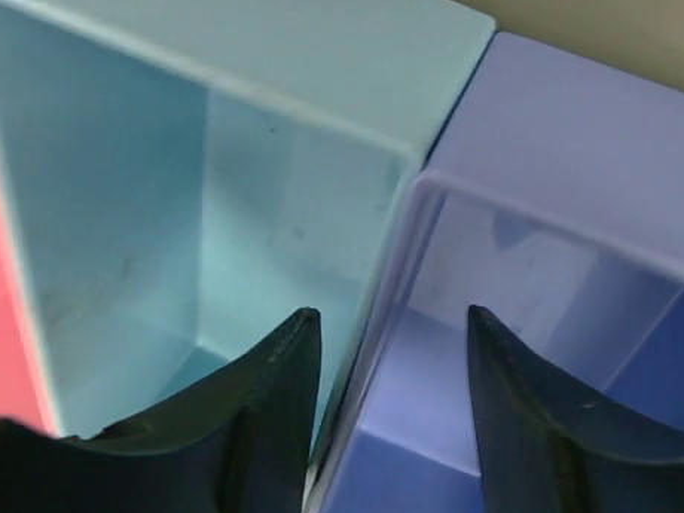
[request] Depth reading at pixel <635, 152>? [cm]
[reply] 9.2
[request] What's the distance between pixel <384, 21> and pixel <150, 229>? [cm]
[reply] 9.3
[request] What's the distance to pixel <14, 351> from the camera position? [cm]
[reply] 21.9
[request] For this image, determine the depth of pixel <522, 470>. [cm]
[reply] 8.3
[request] Pixel <522, 121> is how far from the camera? [cm]
[reply] 9.3
[request] Which is at a greater distance from the camera, pixel <592, 284> or pixel <384, 21>?
[reply] pixel <592, 284>
